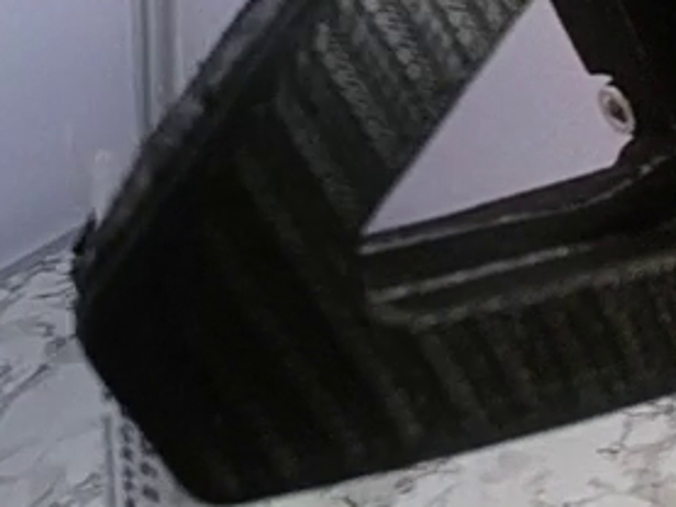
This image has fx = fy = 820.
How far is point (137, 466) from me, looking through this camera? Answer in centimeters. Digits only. 5.4
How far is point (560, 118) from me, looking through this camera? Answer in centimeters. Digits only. 63.1
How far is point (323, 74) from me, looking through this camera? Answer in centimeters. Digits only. 4.2
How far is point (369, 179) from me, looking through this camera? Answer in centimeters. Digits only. 4.4
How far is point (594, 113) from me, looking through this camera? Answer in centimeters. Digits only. 61.7
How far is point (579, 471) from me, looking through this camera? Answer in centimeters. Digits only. 53.3
